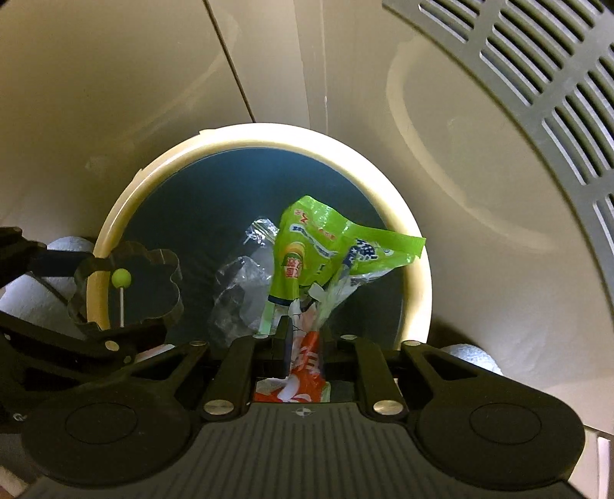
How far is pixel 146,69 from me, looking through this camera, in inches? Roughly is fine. 7 in
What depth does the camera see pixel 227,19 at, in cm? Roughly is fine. 16 cm
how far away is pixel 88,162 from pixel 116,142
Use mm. 38 mm
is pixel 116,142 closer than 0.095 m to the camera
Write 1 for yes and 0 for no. 0
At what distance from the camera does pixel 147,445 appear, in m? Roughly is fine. 0.04 m
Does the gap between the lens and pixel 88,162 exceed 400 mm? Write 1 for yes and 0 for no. 0
